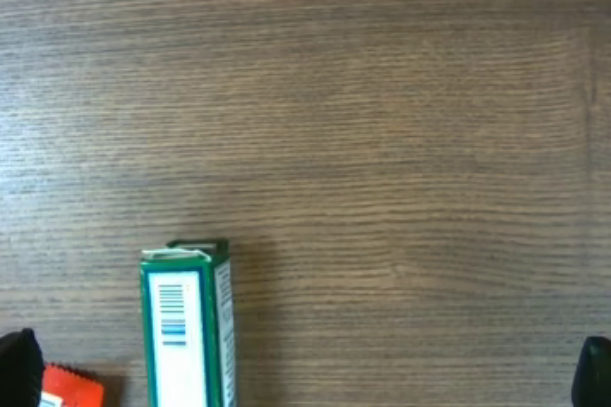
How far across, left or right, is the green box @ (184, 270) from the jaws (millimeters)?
left by 42

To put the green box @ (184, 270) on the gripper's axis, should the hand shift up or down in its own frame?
down

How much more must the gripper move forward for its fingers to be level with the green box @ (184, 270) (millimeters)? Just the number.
85

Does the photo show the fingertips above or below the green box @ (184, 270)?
below

